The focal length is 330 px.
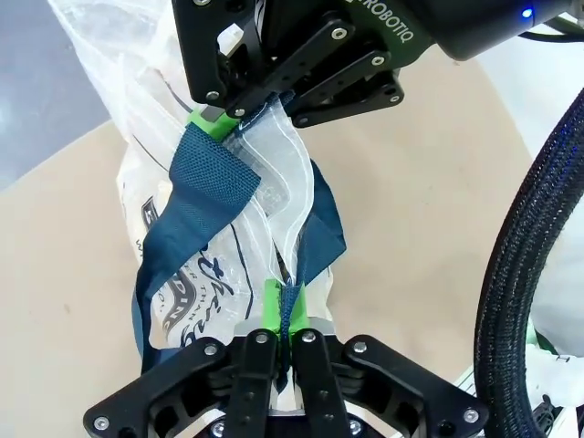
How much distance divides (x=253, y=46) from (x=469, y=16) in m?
0.07

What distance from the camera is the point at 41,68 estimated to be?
3.354 ft

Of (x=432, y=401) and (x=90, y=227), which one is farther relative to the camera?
(x=90, y=227)

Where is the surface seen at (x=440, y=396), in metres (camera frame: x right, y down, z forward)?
(0.045, 0.049, 0.079)

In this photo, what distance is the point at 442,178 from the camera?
50.4cm

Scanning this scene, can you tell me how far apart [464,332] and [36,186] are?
2.238 feet

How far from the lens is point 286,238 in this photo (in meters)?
0.14

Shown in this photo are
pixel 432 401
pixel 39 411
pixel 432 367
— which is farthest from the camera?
pixel 432 367

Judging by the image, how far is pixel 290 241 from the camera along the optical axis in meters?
0.14

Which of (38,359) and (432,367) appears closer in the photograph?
(38,359)

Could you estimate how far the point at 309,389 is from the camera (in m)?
0.09

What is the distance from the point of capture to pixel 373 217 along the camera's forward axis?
0.46 m

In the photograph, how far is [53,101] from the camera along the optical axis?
1034 mm

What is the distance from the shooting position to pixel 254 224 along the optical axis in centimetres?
14.6

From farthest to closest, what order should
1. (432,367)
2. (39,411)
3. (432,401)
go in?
(432,367), (39,411), (432,401)

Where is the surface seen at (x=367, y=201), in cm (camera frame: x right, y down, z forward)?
(11.8, -3.6, 46.2)

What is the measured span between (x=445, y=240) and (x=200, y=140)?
1.534 feet

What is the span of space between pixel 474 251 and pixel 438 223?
0.314 feet

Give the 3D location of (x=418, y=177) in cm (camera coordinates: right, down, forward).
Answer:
(21.1, -7.7, 49.1)

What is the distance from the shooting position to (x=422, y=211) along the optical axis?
485 mm

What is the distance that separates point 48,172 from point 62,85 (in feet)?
3.42

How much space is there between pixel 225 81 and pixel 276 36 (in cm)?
2.6

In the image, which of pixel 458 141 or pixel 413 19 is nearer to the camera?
pixel 413 19
